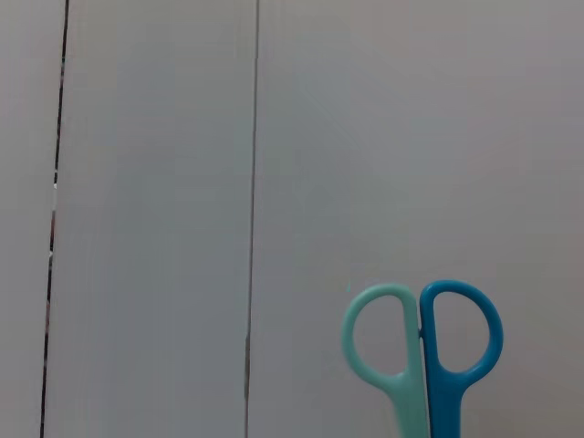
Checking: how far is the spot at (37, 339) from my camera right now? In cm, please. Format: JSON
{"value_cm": 77.0}
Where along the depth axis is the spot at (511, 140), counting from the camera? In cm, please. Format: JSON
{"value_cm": 40.2}
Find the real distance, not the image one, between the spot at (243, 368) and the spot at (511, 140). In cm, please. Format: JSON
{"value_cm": 31.7}
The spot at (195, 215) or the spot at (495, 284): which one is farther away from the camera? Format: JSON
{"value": "spot at (195, 215)"}
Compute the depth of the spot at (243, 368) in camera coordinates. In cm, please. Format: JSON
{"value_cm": 53.5}
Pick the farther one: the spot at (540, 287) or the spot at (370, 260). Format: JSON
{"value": "spot at (370, 260)"}
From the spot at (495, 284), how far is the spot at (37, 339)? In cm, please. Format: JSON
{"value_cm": 63.7}
